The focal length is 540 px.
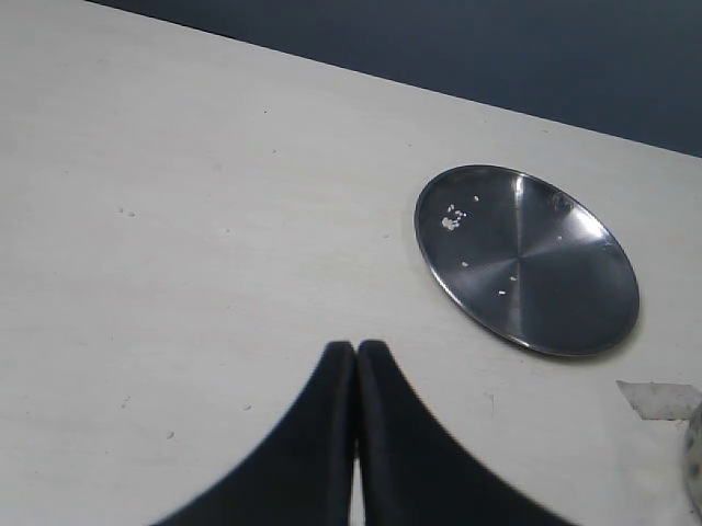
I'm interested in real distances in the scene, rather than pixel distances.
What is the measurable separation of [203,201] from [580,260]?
32.0cm

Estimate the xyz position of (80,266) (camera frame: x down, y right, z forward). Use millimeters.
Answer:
(18, -171, 347)

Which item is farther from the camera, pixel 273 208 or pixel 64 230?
pixel 273 208

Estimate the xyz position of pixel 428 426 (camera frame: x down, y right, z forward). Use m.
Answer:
(0.028, 0.012, 0.081)

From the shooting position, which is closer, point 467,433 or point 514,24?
point 467,433

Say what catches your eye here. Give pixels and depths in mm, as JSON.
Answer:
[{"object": "plate", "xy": [527, 260], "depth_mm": 457}]

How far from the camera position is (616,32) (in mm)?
735

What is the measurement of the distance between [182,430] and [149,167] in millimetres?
207

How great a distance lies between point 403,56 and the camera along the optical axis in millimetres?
761

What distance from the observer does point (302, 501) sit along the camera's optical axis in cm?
6.2

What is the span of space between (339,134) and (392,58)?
1.013 feet

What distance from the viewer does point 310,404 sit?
88mm

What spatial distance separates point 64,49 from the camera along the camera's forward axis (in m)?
0.475

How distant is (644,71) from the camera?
778 millimetres

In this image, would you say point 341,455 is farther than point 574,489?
No

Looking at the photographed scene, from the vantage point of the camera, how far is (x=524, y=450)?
13.78 inches

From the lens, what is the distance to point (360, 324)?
1.235 feet

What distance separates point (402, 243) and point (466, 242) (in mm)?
58
